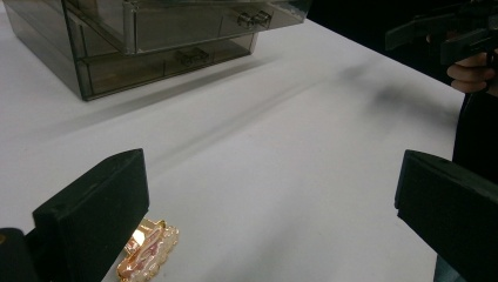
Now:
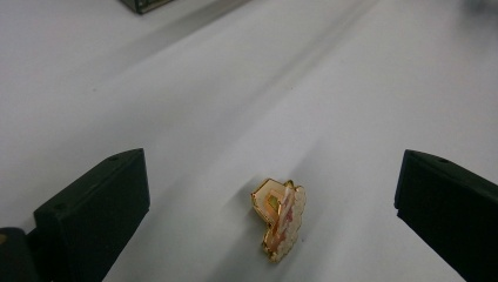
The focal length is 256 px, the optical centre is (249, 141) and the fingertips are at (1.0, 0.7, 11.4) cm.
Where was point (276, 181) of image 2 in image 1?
[147, 220]
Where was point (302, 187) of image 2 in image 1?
[172, 227]
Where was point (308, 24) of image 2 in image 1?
[226, 109]
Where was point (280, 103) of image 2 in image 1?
[181, 164]
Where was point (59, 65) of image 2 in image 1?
[4, 132]
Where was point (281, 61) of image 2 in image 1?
[193, 135]
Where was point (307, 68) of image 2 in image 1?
[215, 140]
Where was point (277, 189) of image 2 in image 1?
[146, 226]
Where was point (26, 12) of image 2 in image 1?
out of view
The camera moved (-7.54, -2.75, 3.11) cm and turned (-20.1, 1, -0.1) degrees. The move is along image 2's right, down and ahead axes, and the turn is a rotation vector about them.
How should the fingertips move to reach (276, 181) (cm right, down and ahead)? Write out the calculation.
In image 1: (147, 220)
Lens distortion: small
Without the rotation = (147, 220) rotated by (20.1, -1, 0.1) degrees = (146, 128)
Disparity in x = 146 − 276 = -130 px
Pixels from centre = 146 − 249 = -103 px
Depth = (focal length × move right − pixels from centre × move ahead) ÷ disparity = (256 × (-7.54) − (-103) × 3.11) ÷ (-130) = (-1930.24 − (-320.33)) ÷ (-130) = -1609.91 ÷ (-130) = 12.4 cm
Right of the camera = (x − centre x) × depth ÷ focal length = (276 − 249) × 12.4 ÷ 256 = 1.3 cm
Down from the camera = (y − centre y) × depth ÷ focal length = (181 − 141) × 12.4 ÷ 256 = 1.9 cm
From the fingertips = (right, down, depth) − fingertips = (1.3, 1.9, 12.4) − (1.0, 0.7, 11.4) = (0.3, 1.2, 1.0) cm
Between the fingers? maybe
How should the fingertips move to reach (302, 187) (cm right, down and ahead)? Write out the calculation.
In image 1: (172, 227)
Lens distortion: small
Without the rotation = (172, 227) rotated by (20.1, -1, 0.1) degrees = (171, 134)
Disparity in x = 171 − 302 = -131 px
Pixels from centre = 171 − 249 = -78 px
Depth = (focal length × move right − pixels from centre × move ahead) ÷ disparity = (256 × (-7.54) − (-78) × 3.11) ÷ (-131) = (-1930.24 − (-242.58)) ÷ (-131) = -1687.66 ÷ (-131) = 12.9 cm
Right of the camera = (x − centre x) × depth ÷ focal length = (302 − 249) × 12.9 ÷ 256 = 2.7 cm
Down from the camera = (y − centre y) × depth ÷ focal length = (187 − 141) × 12.9 ÷ 256 = 2.3 cm
From the fingertips = (right, down, depth) − fingertips = (2.7, 2.3, 12.9) − (1.0, 0.7, 11.4) = (1.7, 1.6, 1.5) cm
Between the fingers? no
